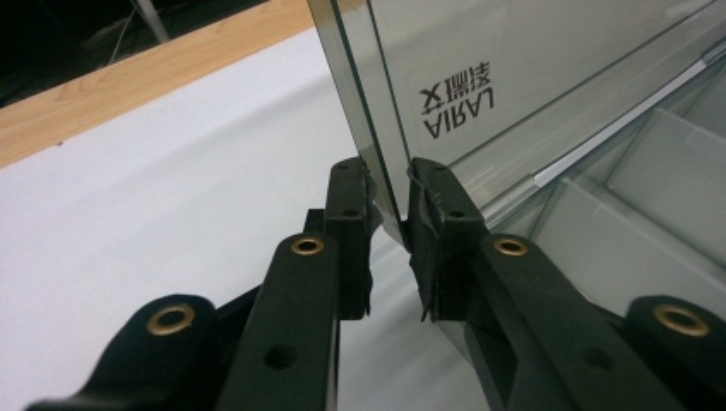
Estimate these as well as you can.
Weighing pixel x=473, y=256 against pixel x=55, y=65 for camera distance, the nearer is pixel x=473, y=256.
Between pixel x=473, y=256 and pixel x=632, y=278, the distance is 0.061 m.
Pixel x=11, y=199 and pixel x=55, y=65 sit about 1.440 m from each other.
